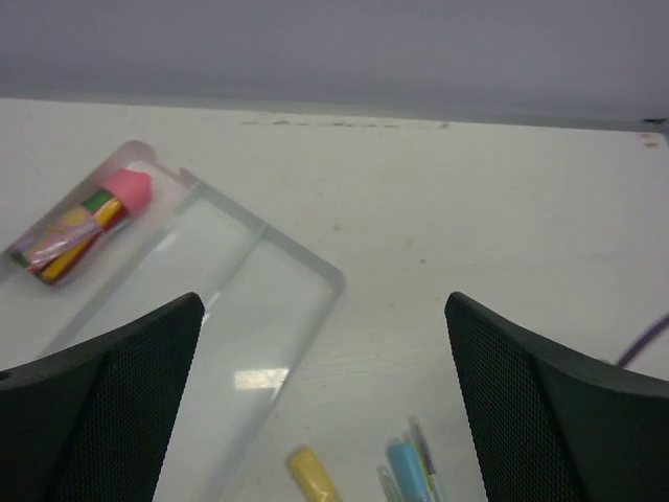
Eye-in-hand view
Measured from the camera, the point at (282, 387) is 384 mm away.
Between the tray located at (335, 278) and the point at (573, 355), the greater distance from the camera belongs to the tray located at (335, 278).
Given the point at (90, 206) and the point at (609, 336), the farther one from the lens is the point at (609, 336).
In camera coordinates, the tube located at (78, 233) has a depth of 347 mm.
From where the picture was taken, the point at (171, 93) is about 484 mm away.
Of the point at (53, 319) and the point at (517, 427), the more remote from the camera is the point at (53, 319).
